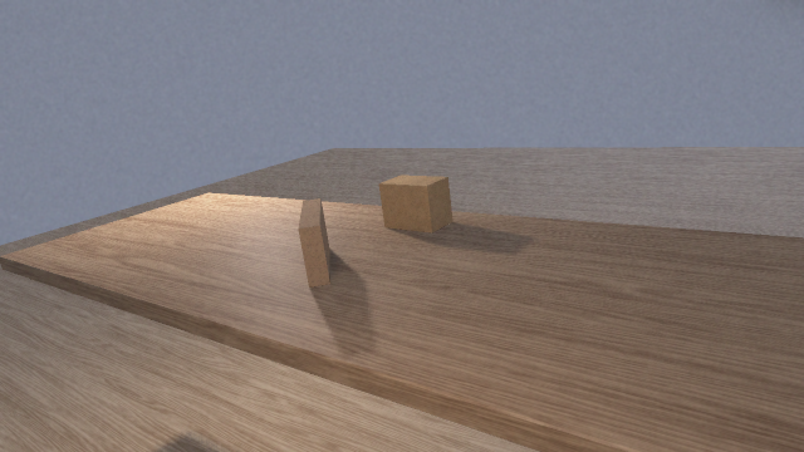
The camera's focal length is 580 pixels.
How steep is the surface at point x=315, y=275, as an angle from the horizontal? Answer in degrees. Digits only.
90
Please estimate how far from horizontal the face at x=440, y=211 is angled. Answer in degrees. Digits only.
90
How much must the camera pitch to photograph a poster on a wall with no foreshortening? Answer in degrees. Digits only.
17
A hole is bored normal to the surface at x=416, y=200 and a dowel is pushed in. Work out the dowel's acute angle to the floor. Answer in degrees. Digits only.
0
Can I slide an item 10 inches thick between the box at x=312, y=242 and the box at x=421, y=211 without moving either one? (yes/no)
no
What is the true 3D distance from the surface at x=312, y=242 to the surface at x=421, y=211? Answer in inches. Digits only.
10
